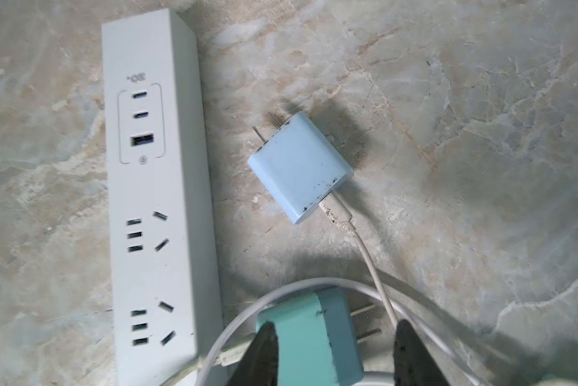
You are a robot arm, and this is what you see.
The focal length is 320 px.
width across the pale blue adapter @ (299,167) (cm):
4.1
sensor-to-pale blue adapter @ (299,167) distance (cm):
17.1
